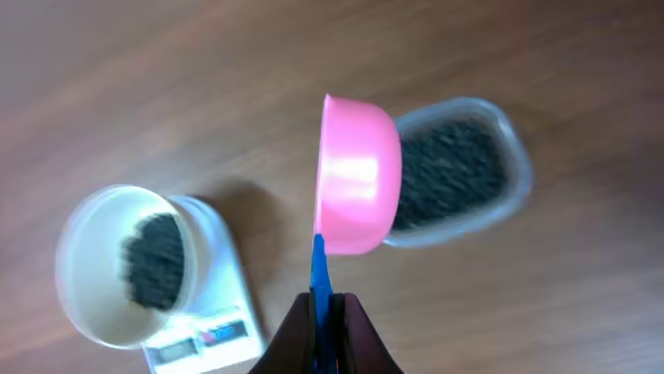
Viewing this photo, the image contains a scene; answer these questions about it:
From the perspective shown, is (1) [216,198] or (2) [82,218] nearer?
(2) [82,218]

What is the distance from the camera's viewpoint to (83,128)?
1.715 ft

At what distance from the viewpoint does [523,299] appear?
350 millimetres

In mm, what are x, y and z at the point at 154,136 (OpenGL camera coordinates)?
(-254, 72, -487)

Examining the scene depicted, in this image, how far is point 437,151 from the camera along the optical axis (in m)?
0.345

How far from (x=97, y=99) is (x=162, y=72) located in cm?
12.4

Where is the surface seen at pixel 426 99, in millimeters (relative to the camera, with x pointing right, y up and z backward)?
(116, 103, -397)

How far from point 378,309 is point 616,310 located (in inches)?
9.27

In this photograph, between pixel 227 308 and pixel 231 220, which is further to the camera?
pixel 231 220

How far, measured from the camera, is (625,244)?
333mm

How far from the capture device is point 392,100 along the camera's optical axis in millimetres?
407

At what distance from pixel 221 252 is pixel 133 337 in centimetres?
12.5

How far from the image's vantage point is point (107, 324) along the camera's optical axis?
0.371 meters

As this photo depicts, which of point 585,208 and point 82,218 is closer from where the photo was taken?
point 585,208

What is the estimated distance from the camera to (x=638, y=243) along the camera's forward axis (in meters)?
0.331

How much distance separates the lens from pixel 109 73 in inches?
20.52

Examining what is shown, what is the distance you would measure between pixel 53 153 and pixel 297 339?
0.643 metres
